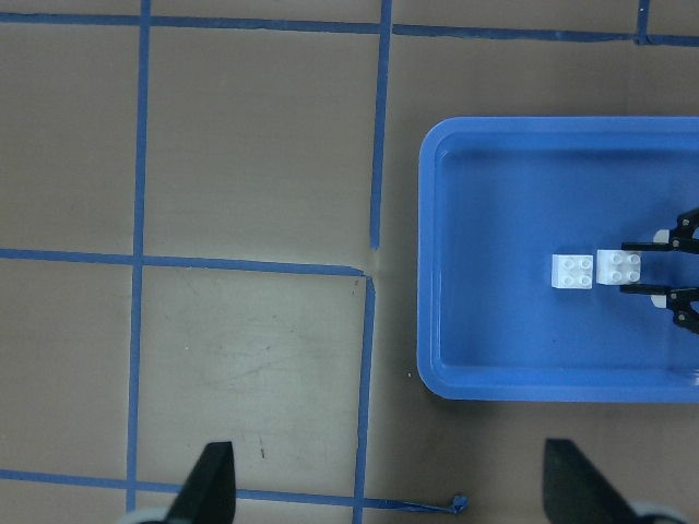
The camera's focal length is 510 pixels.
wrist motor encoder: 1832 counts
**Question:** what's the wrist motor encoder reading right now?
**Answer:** the wrist motor encoder reads 1832 counts.

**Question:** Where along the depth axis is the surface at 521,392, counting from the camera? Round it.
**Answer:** Looks like 0.48 metres.

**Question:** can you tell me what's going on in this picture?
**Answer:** a black gripper is reaching in from the right around white studded toy bricks in a blue tray, on a tan surface marked with a grid of blue lines.

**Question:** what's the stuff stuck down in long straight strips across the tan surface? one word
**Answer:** tape

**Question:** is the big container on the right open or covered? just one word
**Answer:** open

